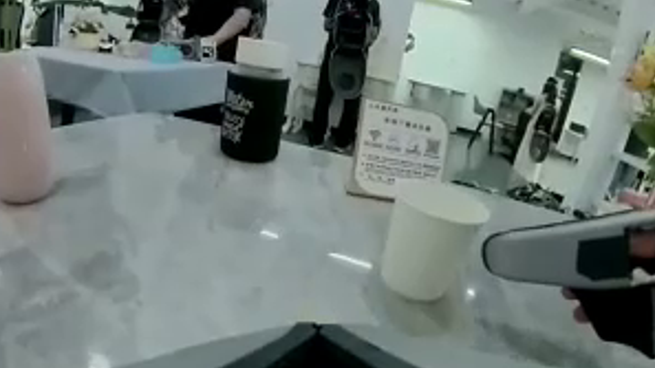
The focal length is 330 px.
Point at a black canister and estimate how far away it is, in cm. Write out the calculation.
Location: (254, 109)
Endpoints: (224, 112), (283, 120)
Apparent size = √((283 - 224)² + (120 - 112)²) = 60 px
True size ≈ 7.6 cm
Distance = focal length × true size / apparent size = 330 × 7.6 / 60 = 41.8 cm
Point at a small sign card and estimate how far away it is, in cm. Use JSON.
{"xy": [400, 144], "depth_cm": 39.8}
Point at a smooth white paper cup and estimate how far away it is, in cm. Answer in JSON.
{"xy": [435, 223], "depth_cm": 20.8}
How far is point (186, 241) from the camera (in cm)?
24.7
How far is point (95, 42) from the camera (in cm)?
121.6
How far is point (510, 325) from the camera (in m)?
0.216
